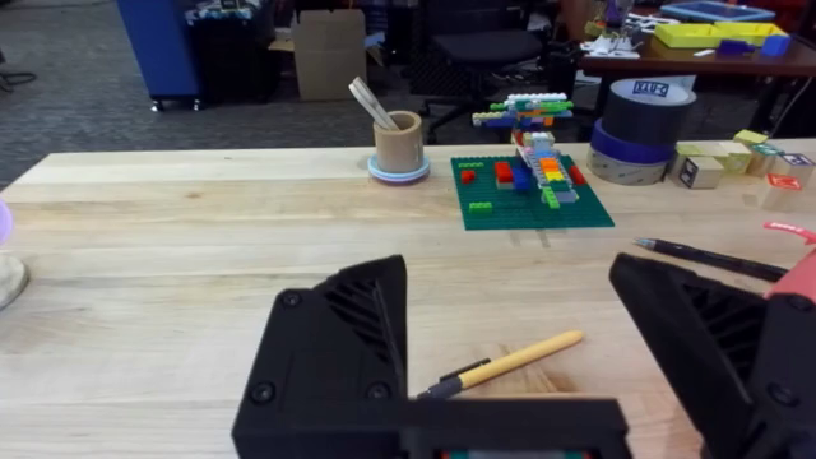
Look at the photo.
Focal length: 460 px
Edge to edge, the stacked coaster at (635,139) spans nine centimetres.
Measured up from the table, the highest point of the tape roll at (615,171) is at two centimetres.
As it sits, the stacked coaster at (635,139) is ten centimetres tall.
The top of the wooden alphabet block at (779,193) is three centimetres above the table.
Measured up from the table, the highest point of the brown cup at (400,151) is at seven centimetres.
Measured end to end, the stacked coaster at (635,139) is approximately fourteen centimetres.
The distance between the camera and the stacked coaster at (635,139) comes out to fifty-four centimetres.
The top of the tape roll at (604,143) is five centimetres above the table.
